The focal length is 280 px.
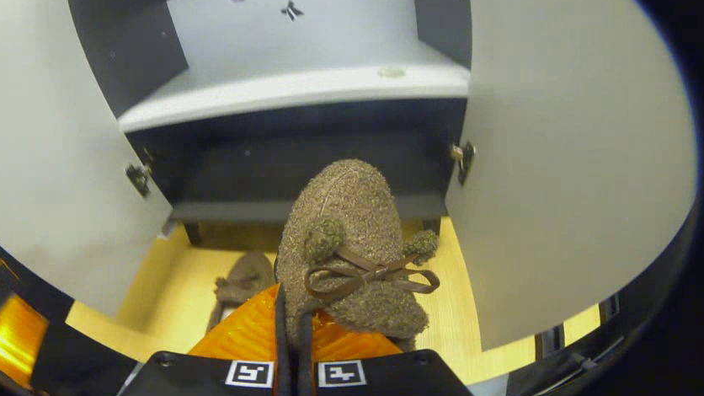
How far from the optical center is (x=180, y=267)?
43.1 cm

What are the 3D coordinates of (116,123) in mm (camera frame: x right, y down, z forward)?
(-330, -117, 257)

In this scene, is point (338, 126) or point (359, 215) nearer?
point (359, 215)

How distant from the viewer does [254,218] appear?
0.38m

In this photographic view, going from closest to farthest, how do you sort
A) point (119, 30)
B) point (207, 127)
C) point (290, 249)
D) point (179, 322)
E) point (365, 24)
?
point (290, 249), point (119, 30), point (179, 322), point (365, 24), point (207, 127)

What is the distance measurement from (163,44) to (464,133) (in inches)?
21.78

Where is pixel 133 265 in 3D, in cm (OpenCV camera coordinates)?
(-31.7, 12.8, 29.1)

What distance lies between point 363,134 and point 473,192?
288 millimetres

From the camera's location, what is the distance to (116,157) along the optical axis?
0.863 ft

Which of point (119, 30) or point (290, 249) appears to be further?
point (119, 30)

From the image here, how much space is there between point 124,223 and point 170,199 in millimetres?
118

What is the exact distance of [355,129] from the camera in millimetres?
535

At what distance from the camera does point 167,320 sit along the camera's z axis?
348 mm

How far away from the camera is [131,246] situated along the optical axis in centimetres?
29.2

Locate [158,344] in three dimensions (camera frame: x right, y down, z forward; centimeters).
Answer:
(-31.0, 30.8, 31.0)

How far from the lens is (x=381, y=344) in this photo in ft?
0.30

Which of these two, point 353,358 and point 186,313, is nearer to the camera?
point 353,358

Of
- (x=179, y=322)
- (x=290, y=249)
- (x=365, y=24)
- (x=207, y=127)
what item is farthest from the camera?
(x=207, y=127)

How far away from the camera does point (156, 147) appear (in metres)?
0.35

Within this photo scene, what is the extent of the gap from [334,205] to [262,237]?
39.6cm

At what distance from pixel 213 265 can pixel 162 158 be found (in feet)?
0.81

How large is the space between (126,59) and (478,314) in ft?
2.16

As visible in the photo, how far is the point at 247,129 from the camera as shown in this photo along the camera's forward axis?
1.744 feet
